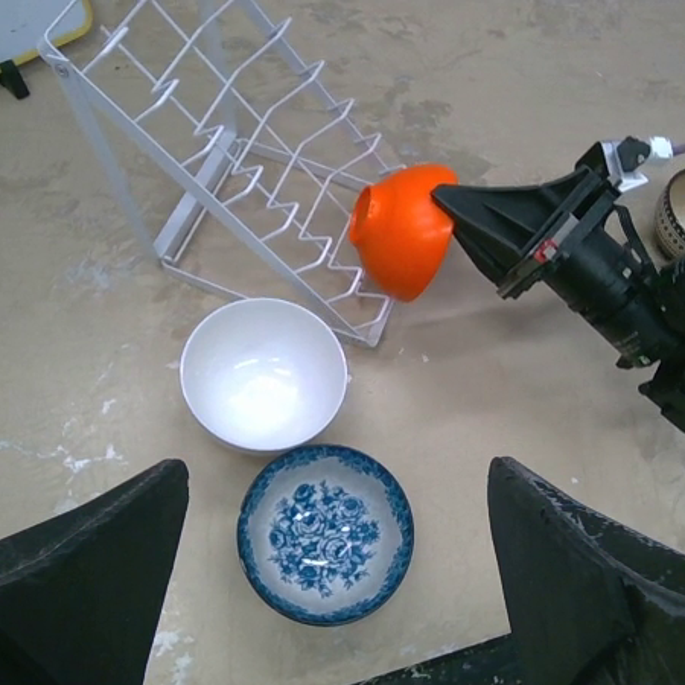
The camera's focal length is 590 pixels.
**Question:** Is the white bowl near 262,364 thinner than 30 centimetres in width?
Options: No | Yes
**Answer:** Yes

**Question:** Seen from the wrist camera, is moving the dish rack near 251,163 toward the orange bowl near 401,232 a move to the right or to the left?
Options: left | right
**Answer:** right

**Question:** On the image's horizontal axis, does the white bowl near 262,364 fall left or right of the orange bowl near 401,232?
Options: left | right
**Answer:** left

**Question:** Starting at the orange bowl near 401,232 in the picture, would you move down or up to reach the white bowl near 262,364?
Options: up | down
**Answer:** down

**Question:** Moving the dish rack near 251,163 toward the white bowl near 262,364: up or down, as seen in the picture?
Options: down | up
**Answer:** down

